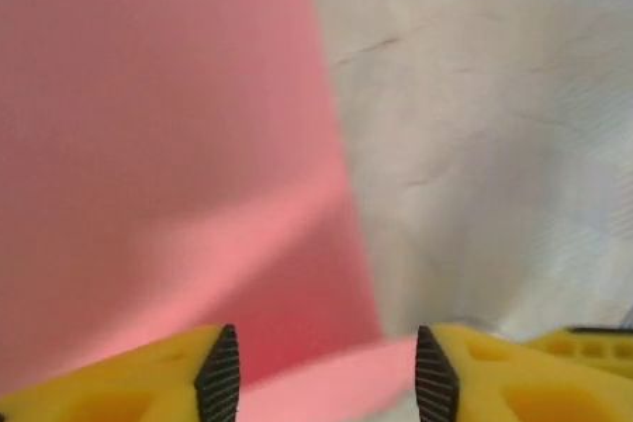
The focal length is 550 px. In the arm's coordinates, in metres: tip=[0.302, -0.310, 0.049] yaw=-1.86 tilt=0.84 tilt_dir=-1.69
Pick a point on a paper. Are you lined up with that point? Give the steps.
Paper: pixel (90, 85)
Where the gripper would land, going straight down: (202, 279)
Gap right in the image ≈ -0.018 m
Gap up in the image ≈ 0.045 m
Image right, in the arm's axes = (cos(yaw), sin(yaw)) = (cos(-1.86), sin(-1.86)) = (-0.285, -0.958)
Image up, in the arm's axes = (-sin(yaw), cos(yaw)) = (0.958, -0.285)
Move = gap right × image right + gap up × image up = -0.018 × (-0.285, -0.958) + 0.045 × (0.958, -0.285) = (0.048, 0.004) m
Goal = tip + move = (0.302, -0.310) + (0.048, 0.004) = (0.350, -0.306) m
Length of the move = √(0.048² + 0.004²) = 0.048 m
Lined up (within 0.02 m)? 0.048 ≥ 0.02, so no
